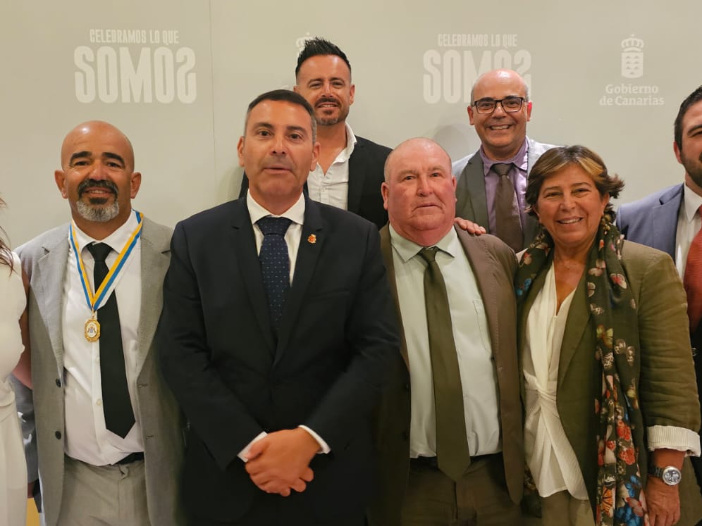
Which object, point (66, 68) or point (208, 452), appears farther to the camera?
point (66, 68)

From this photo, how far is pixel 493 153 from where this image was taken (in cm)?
319

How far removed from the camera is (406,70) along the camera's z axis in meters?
3.72

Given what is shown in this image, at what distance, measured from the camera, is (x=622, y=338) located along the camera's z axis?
2178 mm

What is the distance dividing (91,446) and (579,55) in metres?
3.37

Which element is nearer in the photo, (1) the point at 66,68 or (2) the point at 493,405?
(2) the point at 493,405

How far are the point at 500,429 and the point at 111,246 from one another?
1.49m

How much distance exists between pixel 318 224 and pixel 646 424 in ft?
4.21

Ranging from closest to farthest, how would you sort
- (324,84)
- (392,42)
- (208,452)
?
1. (208,452)
2. (324,84)
3. (392,42)

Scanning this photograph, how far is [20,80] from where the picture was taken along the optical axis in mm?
3270

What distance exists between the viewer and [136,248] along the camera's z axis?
7.40ft

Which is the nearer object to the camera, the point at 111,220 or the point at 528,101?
the point at 111,220

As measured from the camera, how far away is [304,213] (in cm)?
211

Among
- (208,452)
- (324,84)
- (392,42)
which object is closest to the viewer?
(208,452)

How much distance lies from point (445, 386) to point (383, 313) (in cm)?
38

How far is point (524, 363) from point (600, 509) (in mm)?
513

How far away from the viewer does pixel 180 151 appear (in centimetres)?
347

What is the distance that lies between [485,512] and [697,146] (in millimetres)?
1612

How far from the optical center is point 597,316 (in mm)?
2182

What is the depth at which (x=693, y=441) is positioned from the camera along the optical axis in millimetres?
2185

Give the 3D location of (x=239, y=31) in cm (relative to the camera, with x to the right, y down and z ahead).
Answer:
(-60, -125, 348)

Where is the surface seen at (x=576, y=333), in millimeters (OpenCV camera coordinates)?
(740, 232, 2208)

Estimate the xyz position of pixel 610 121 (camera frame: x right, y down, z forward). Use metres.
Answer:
(1.53, -0.84, 3.98)
